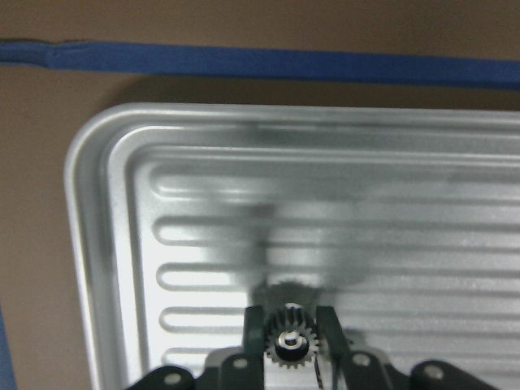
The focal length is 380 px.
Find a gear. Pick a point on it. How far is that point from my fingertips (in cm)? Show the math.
Where the fingertips would meet: pixel (290, 333), depth ~ 16.0 cm
Gear: pixel (291, 343), depth ~ 15.7 cm
Forward = object depth - fingertip depth = 15.7 - 16.0 = -0.3 cm
Right of the fingertips ~ 0.0 cm
Down from the fingertips ~ 0.3 cm
Distance = sqrt(forward**2 + right**2 + down**2) = sqrt((-0.3)**2 + 0.0**2 + 0.3**2) = 0.4 cm
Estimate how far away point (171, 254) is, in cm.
15.4
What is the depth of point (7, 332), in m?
0.171
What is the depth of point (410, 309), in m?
0.159
